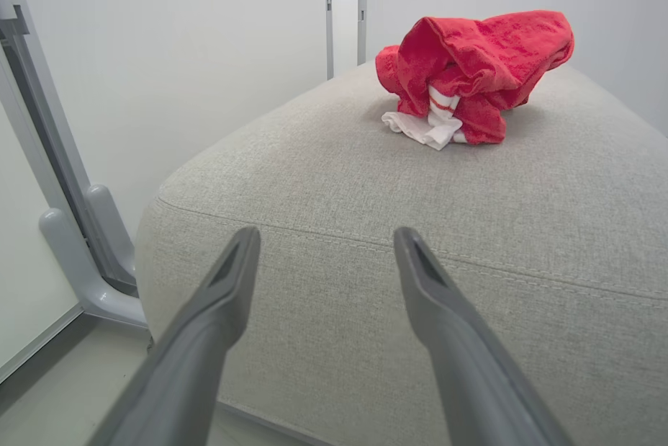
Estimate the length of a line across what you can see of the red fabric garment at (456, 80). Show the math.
True span ≈ 14.3 cm
Edge pixels: (382, 85), (542, 75)
Span in pixels = sqrt((542 - 382)^2 + (85 - 75)^2) = 160 px
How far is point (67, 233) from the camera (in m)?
0.51
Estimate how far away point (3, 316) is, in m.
0.45
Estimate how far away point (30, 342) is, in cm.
48.2
